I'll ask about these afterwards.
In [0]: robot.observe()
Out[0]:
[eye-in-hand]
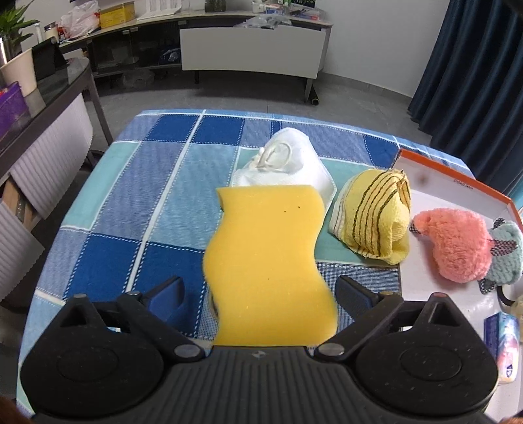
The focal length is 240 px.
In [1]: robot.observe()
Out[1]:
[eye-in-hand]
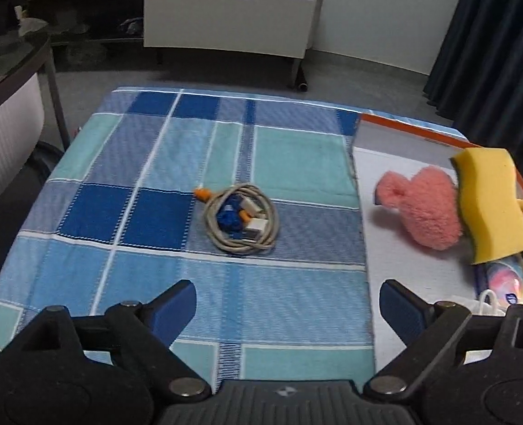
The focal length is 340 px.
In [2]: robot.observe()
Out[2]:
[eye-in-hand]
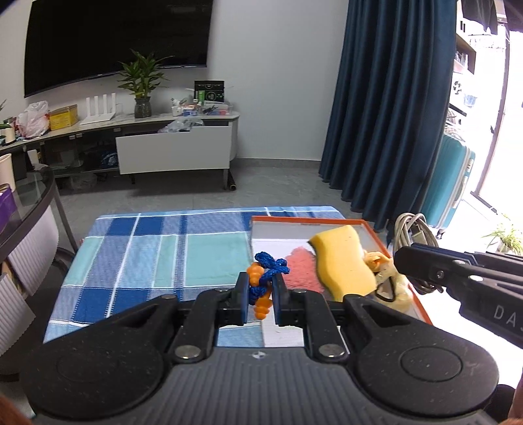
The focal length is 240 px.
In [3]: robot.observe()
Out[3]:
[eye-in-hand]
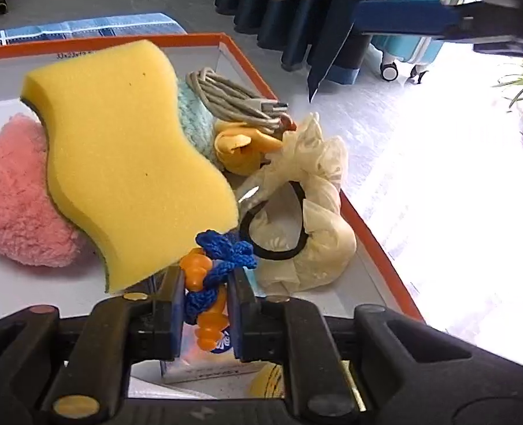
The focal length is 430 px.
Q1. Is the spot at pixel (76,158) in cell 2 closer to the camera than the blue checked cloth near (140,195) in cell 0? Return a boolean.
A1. False

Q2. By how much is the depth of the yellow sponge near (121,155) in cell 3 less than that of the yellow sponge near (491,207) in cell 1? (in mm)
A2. 77

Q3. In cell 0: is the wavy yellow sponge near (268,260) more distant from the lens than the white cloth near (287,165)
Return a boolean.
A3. False

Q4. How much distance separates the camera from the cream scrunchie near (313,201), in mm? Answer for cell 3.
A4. 230

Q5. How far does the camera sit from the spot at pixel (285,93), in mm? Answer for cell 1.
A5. 1326

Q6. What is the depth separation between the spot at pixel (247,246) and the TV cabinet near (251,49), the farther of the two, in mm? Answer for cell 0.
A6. 688

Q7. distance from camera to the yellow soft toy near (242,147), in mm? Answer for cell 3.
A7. 247

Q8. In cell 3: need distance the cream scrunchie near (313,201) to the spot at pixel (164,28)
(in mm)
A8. 286

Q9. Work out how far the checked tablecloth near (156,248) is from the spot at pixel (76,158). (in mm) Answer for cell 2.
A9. 1286

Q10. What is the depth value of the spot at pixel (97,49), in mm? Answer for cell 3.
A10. 285

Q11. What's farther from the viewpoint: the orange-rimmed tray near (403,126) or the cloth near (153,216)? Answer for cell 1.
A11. orange-rimmed tray

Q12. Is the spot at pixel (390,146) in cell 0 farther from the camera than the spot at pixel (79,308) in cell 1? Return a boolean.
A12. True

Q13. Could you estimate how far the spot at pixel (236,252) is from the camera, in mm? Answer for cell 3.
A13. 156

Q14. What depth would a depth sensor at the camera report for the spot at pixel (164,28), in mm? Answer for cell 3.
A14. 409

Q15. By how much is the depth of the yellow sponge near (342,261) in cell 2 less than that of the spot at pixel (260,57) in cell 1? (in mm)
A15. 1221

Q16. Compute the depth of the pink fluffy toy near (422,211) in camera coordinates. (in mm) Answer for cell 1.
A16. 273

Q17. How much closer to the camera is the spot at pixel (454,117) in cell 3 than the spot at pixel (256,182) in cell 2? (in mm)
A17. 291

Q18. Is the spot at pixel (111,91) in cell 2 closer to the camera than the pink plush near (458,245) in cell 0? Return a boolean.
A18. False

